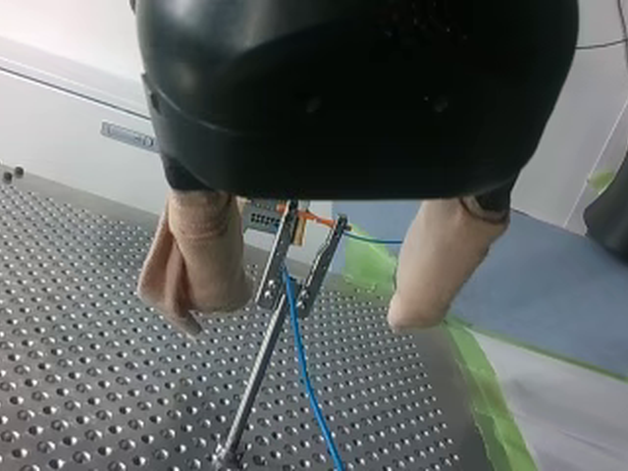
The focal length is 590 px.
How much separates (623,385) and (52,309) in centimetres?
67.0

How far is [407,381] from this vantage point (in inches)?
21.54

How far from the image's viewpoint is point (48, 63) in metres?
1.18

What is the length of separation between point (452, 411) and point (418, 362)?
81 mm

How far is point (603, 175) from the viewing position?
143.0 cm

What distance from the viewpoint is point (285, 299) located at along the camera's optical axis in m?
0.34

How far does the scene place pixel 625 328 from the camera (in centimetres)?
93.9

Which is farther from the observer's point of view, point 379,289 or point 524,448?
point 379,289

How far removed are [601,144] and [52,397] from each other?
1.37 meters

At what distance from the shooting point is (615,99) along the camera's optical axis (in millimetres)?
1379

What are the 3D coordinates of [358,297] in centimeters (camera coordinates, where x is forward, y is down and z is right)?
(70.5, 7.3, 5.2)

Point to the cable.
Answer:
(305,369)

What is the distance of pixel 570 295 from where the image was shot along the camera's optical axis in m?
0.98

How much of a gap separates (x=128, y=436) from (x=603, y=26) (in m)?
1.34

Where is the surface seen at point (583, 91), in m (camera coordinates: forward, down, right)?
(1.370, -0.321, 0.600)

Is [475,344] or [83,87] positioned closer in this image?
[475,344]

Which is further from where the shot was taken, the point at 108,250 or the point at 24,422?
the point at 108,250

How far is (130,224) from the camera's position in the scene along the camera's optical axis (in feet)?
2.21
